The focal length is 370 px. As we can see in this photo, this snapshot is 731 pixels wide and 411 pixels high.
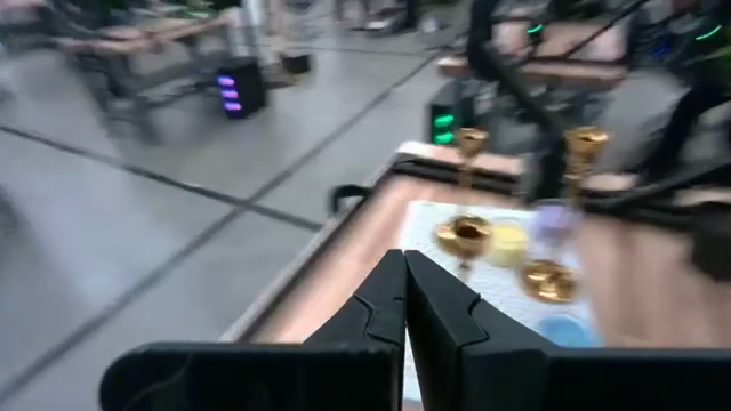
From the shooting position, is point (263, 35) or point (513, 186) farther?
point (263, 35)

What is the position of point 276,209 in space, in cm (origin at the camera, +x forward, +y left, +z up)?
(242.5, 60.0, -0.4)

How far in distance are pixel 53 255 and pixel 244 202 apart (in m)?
1.171

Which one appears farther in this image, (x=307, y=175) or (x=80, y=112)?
(x=80, y=112)

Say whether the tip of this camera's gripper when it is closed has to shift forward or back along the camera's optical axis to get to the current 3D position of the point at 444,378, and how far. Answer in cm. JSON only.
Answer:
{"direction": "back", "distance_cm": 4.3}

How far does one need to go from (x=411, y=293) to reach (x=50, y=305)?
252.1 cm

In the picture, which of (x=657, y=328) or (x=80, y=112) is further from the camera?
(x=80, y=112)

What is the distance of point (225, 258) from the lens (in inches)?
82.22

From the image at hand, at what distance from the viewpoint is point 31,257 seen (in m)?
2.242

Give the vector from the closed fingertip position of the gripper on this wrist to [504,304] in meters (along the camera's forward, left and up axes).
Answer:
(0.316, -0.146, -0.091)

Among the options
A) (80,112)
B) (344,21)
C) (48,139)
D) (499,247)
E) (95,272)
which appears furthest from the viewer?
(344,21)

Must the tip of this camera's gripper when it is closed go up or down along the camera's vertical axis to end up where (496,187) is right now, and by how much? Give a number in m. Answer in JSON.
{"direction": "up", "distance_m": 0.068}

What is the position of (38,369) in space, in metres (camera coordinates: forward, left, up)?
(1.606, 1.448, -0.704)

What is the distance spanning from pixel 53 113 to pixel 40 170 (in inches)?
61.69

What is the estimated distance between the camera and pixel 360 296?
76mm

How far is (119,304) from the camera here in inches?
73.87

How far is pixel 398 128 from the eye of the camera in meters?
3.240

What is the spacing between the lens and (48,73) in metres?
4.826

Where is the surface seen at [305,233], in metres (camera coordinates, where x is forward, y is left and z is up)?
(2.195, 0.373, -0.145)

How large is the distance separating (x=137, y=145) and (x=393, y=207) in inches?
137.00

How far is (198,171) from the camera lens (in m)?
2.959

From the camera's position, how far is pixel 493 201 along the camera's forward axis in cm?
83.6

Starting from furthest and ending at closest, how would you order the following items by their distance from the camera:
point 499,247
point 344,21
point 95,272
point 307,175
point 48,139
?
point 344,21
point 48,139
point 307,175
point 95,272
point 499,247

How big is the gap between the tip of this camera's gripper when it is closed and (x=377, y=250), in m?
0.636

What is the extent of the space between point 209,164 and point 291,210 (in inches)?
43.15

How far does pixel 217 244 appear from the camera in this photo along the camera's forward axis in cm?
219.0

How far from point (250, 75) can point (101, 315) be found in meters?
2.610
